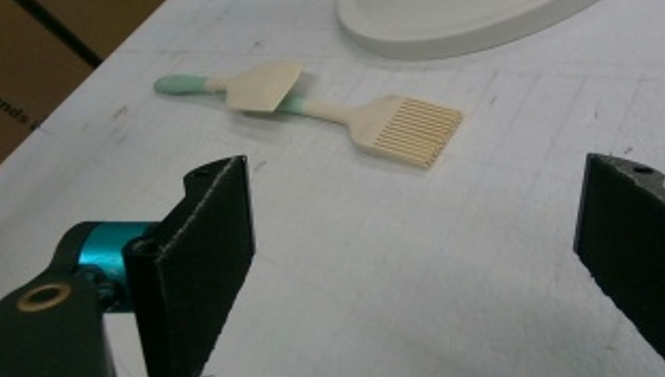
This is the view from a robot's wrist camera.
point (553, 69) observed depth:
17.9 cm.
distance point (553, 69) to point (169, 231):
16.5 cm.
point (169, 231) range from camera:
7.5 cm.
less depth (point (361, 92) vs point (293, 305)):
Point (293, 305).
point (310, 126) → point (361, 92) length:
3.3 cm.
distance from camera to point (540, 220):
14.5 cm.
